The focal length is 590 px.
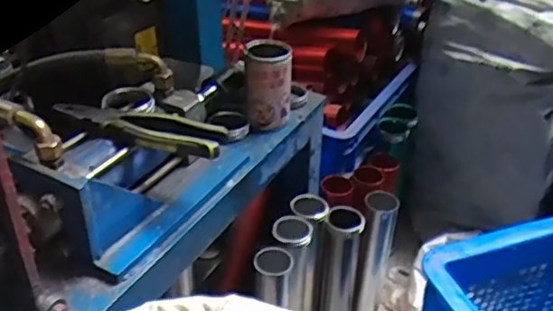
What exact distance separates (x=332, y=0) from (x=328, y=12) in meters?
0.022

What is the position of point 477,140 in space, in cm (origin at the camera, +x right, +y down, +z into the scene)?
(41.4, -3.1, 121.2)

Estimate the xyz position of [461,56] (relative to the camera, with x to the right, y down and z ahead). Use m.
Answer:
(0.367, -0.196, 1.168)

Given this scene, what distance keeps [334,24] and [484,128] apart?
382 millimetres

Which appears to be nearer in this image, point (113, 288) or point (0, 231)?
point (0, 231)

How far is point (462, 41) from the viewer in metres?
1.168

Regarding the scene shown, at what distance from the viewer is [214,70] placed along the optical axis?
2.765 feet

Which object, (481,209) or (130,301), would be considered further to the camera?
(481,209)

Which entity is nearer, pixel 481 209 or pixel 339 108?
pixel 339 108

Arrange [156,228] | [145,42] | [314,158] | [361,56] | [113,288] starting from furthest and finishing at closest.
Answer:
[361,56]
[314,158]
[145,42]
[156,228]
[113,288]

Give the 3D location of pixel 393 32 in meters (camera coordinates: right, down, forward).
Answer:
(0.260, -0.272, 1.305)

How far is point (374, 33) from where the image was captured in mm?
1199

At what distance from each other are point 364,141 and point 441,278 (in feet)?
1.779

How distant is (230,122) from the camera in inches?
32.43

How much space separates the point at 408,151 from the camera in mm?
1318

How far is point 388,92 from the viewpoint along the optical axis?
1157mm

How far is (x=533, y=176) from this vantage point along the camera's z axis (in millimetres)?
1171

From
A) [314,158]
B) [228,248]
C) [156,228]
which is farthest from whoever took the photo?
[228,248]

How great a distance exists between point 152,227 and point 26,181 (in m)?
0.142

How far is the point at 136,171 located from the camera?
653 millimetres

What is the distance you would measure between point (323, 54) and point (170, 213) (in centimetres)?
50.1

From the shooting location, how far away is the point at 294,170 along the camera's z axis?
961 mm

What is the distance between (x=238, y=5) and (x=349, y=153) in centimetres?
33.9
